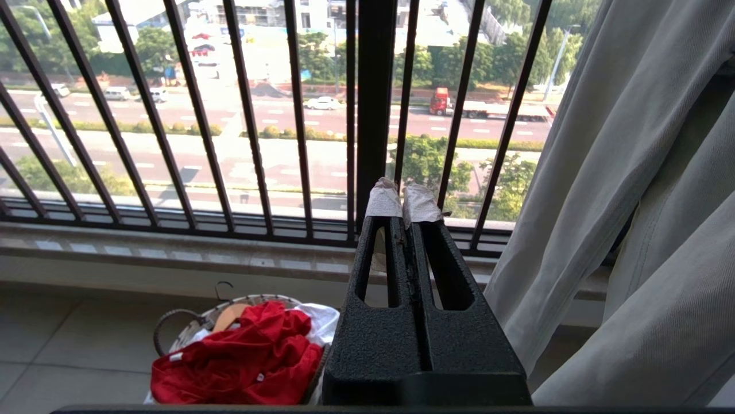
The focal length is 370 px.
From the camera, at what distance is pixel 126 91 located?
3.238 feet

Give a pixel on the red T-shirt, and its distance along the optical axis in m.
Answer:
(242,356), 0.715 m

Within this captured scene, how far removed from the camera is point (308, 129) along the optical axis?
3.335ft

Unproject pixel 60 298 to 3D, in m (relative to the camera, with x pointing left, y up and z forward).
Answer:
(1.165, -0.351, 1.415)

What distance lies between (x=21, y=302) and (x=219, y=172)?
1.01 m

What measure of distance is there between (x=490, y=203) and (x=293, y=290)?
2.267 feet

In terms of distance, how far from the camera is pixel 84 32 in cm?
89.1

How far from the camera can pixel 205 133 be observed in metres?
1.04

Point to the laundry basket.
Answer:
(172, 322)

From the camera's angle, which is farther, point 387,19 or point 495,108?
point 495,108

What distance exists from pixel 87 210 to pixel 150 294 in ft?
1.20

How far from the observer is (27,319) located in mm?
1351

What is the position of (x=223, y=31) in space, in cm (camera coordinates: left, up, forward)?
(33.1, 40.5, 86.1)

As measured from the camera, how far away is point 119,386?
1178 mm

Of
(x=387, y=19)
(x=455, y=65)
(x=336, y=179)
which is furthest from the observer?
(x=336, y=179)

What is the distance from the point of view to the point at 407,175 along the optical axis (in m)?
1.05

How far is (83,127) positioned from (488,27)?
112.6 cm

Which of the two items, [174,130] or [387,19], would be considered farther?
[174,130]

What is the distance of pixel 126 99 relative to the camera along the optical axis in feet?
3.30
